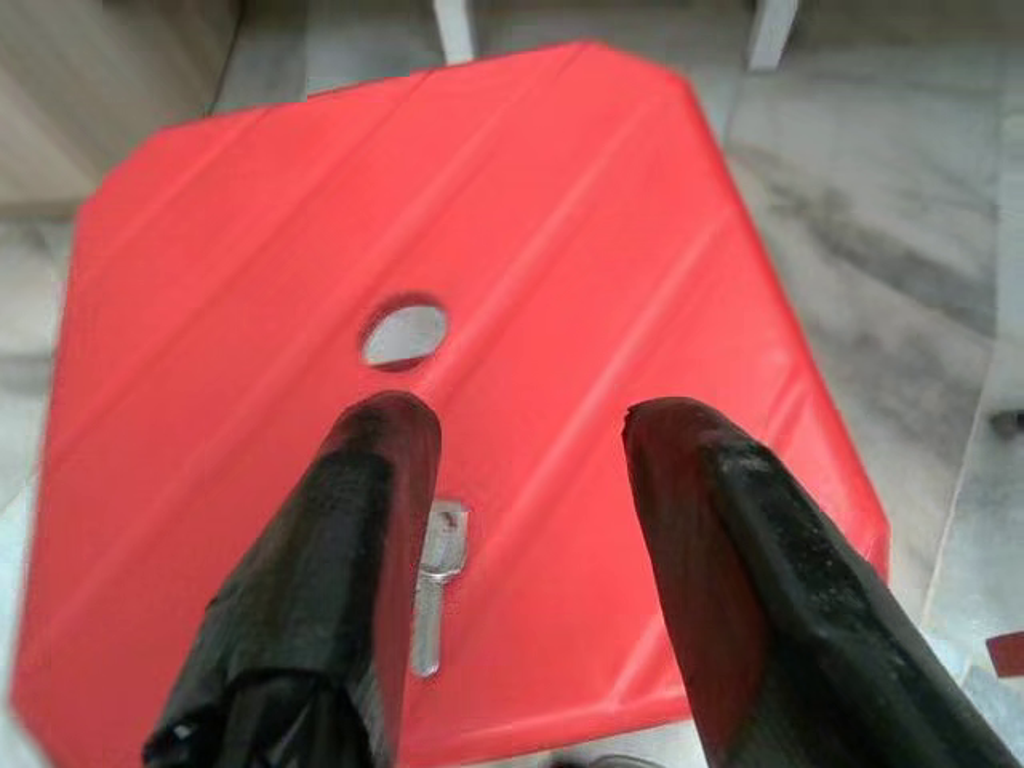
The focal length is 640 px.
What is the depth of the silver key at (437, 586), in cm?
18.2
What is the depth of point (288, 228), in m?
0.25
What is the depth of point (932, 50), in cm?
84.5
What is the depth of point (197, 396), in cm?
22.8
